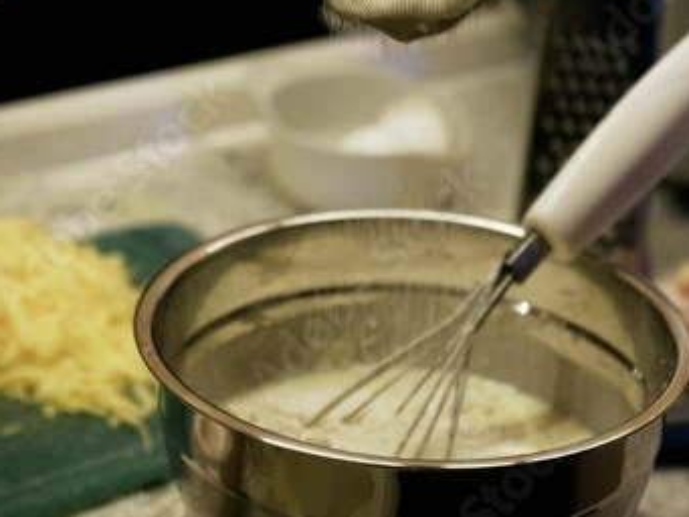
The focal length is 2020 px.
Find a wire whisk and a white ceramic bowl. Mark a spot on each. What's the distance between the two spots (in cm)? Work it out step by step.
Wire whisk: pixel (591, 194), depth ≈ 73.4 cm
White ceramic bowl: pixel (358, 140), depth ≈ 106.1 cm
Difference across the image ≈ 9.7 cm
Depth difference = 106.1 - 73.4 = 32.7 cm
Distance = √(difference across the image² + depth difference²) = √(9.7² + 32.7²) = 34.1 cm
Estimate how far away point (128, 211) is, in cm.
102.6
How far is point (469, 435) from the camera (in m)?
0.767
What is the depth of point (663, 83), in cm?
74.6
